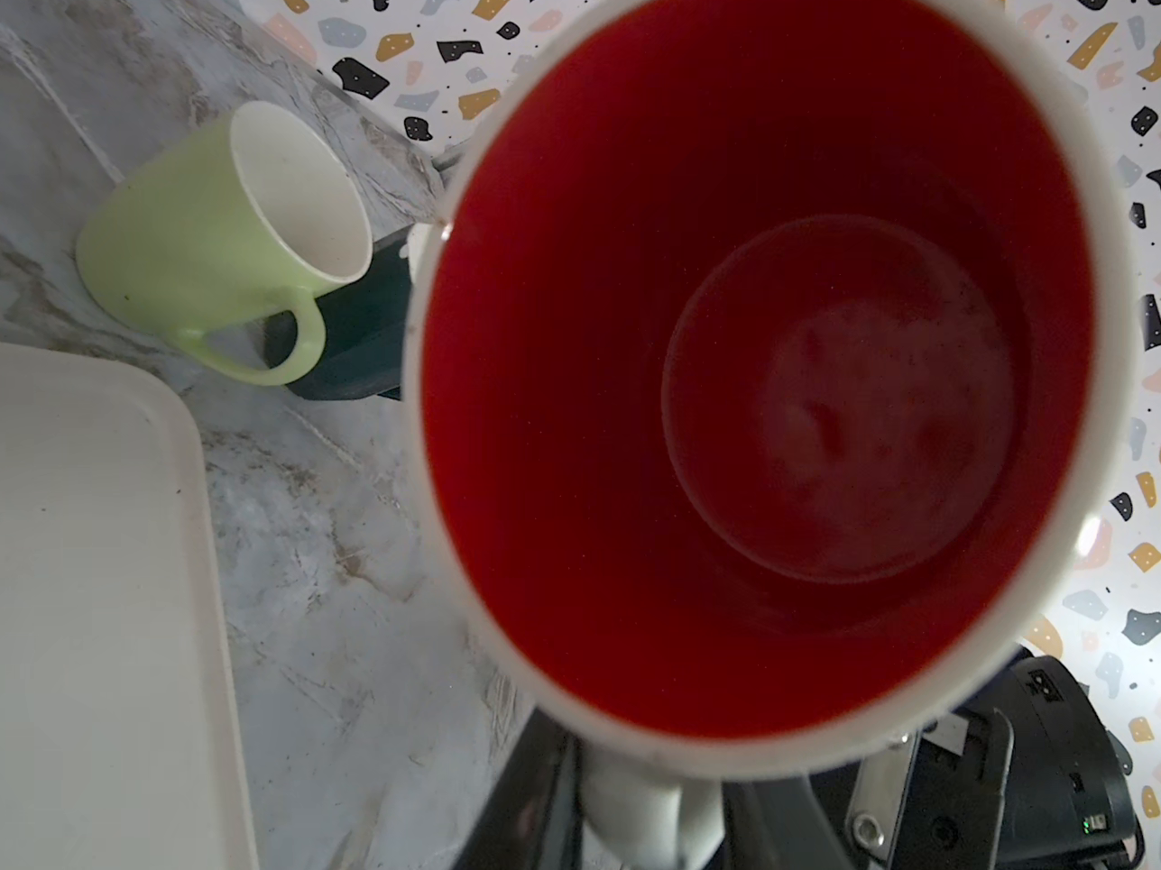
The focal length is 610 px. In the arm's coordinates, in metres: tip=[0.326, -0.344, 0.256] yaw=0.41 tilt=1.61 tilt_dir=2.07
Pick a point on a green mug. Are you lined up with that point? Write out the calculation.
Green mug: pixel (233, 229)
Spot straight below the gripper: left of the image
Gap right in the image ≈ -0.106 m, after correcting for the viewing angle (in raw pixels, the point is right of the landing spot)
Gap up in the image ≈ 0.181 m
Image right, in the arm's axes = (cos(yaw), sin(yaw)) = (cos(0.41), sin(0.41)) = (0.917, 0.399)
Image up, in the arm's axes = (-sin(yaw), cos(yaw)) = (-0.399, 0.917)
Move = gap right × image right + gap up × image up = -0.106 × (0.917, 0.399) + 0.181 × (-0.399, 0.917) = (-0.169, 0.124) m
Target = tip + move = (0.326, -0.344) + (-0.169, 0.124) = (0.157, -0.220) m
Length of the move = √((-0.169)² + 0.124²) = 0.210 m
Lined up (within 0.02 m)? 0.210 ≥ 0.02, so no
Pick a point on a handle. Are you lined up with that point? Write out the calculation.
Handle: pixel (311, 330)
Spot straight below the gripper: left of the image
Gap right in the image ≈ -0.059 m, after correcting for the viewing angle (in raw pixels, the point is right of the landing spot)
Gap up in the image ≈ 0.189 m
Image right, in the arm's axes = (cos(yaw), sin(yaw)) = (cos(0.41), sin(0.41)) = (0.917, 0.399)
Image up, in the arm's axes = (-sin(yaw), cos(yaw)) = (-0.399, 0.917)
Move = gap right × image right + gap up × image up = -0.059 × (0.917, 0.399) + 0.189 × (-0.399, 0.917) = (-0.130, 0.150) m
Target = tip + move = (0.326, -0.344) + (-0.130, 0.150) = (0.196, -0.194) m
Length of the move = √((-0.130)² + 0.150²) = 0.198 m
Lined up (within 0.02 m)? 0.198 ≥ 0.02, so no
